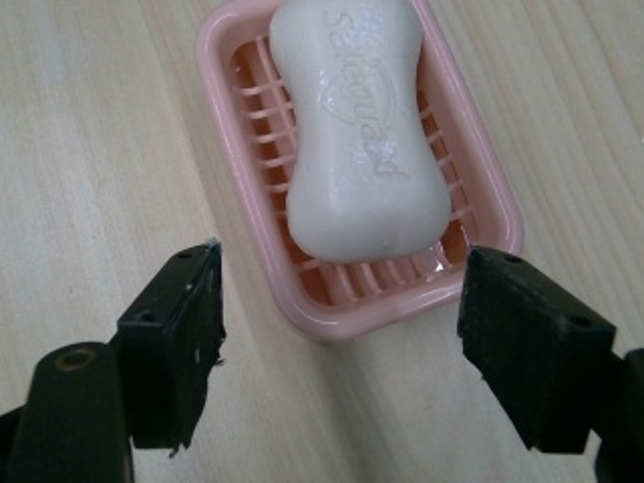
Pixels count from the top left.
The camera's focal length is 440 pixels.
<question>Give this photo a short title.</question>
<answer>White soap in pink dish</answer>
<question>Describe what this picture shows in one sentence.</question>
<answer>A white bar of soap rests in a pink slotted dish on a light wooden surface, with the black jaws of a gripper in the foreground.</answer>
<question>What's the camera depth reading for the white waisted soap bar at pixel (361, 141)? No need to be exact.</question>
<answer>13 centimeters</answer>
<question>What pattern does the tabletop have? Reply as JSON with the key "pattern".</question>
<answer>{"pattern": "wood grain"}</answer>
